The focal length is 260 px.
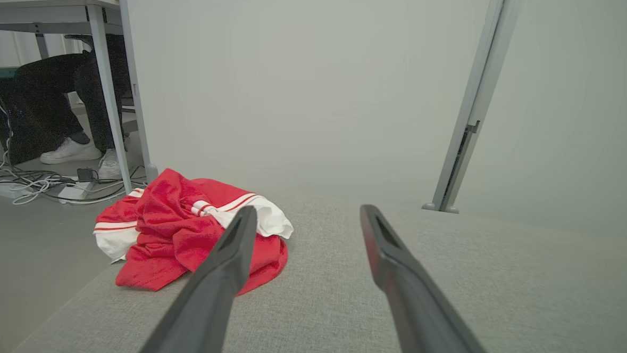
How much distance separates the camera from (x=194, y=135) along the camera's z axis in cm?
86.4

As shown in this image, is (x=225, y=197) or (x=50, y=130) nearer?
(x=225, y=197)

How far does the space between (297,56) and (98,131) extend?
3.756 feet

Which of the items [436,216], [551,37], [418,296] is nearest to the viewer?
[418,296]

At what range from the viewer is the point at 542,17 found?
61.5cm

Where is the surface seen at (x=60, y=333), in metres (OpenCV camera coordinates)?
(-0.225, 0.139, 0.213)

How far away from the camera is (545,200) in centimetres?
75.6

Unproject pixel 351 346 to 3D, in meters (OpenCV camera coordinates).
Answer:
(0.032, 0.145, 0.212)

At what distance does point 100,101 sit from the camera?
1219 mm

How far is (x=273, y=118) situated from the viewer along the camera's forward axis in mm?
805

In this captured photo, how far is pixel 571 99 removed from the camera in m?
0.660

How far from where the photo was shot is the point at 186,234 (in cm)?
27.6

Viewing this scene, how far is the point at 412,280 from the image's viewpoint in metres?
0.068

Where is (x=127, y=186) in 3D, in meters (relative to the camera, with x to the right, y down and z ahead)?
(-0.777, 0.042, 1.083)

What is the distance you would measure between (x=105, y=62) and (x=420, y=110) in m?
1.110

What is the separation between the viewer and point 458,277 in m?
0.295

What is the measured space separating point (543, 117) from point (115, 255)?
96.9 centimetres

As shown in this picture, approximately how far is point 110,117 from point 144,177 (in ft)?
1.457

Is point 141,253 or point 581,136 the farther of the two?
point 581,136

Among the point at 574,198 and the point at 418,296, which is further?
the point at 574,198

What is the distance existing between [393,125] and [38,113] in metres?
1.840

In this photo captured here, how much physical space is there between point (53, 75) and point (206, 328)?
1.926m

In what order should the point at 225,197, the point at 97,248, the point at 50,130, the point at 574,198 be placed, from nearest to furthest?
1. the point at 225,197
2. the point at 574,198
3. the point at 97,248
4. the point at 50,130
